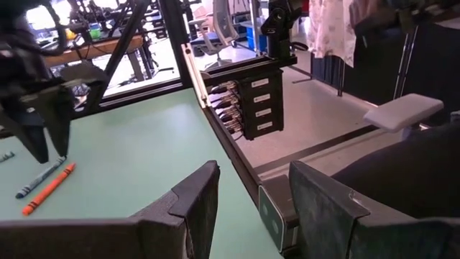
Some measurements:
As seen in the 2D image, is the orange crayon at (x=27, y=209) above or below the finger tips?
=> The orange crayon at (x=27, y=209) appears below the finger tips in the 2D image.
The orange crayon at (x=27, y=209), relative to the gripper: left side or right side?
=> Looks like left.
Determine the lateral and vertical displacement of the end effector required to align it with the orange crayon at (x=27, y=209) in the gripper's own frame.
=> Shift 9.9in left and 4.8in down.
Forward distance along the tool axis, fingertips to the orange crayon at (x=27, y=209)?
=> Roughly 5.0in ahead of the tips.
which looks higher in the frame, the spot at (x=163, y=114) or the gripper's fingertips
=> In the frame, the spot at (x=163, y=114) appears higher than the gripper's fingertips.
